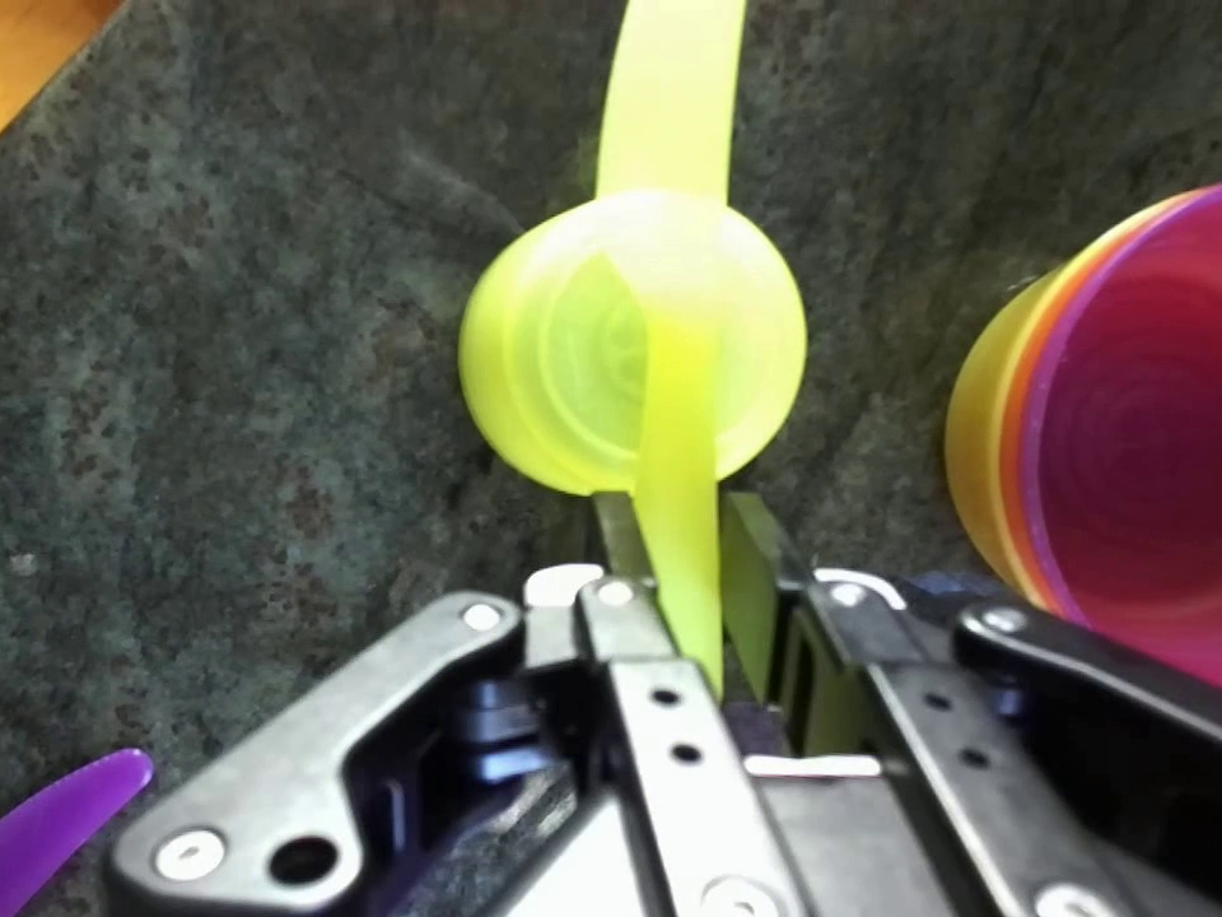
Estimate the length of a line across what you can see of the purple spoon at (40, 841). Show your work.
True span: about 2.0 cm
Endpoints: (10, 811), (62, 863)
Span in pixels = sqrt((62 - 10)^2 + (863 - 811)^2) = 74 px
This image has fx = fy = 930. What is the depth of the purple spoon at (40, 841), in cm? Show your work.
Distance from the camera = focal length * true span / span in pixels = 930 * 2.0 / 74 = 25.1 cm
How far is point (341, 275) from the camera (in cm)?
24.9
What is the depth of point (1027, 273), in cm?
25.6
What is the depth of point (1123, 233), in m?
0.203
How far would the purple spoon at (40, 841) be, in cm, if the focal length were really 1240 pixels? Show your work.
Distance from the camera = focal length * true span / span in pixels = 1240 * 2.0 / 74 = 33.5 cm
